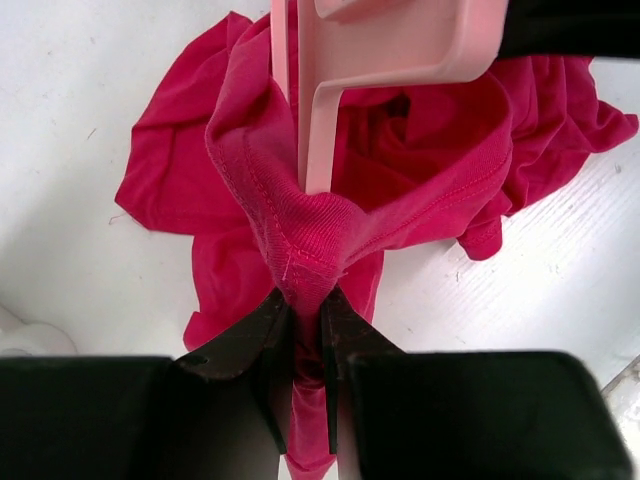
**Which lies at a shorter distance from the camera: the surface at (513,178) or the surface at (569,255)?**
the surface at (513,178)

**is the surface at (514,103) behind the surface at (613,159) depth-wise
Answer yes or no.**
no

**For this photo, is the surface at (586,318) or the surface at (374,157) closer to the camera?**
the surface at (374,157)

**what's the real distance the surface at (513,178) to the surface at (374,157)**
~8.7 centimetres

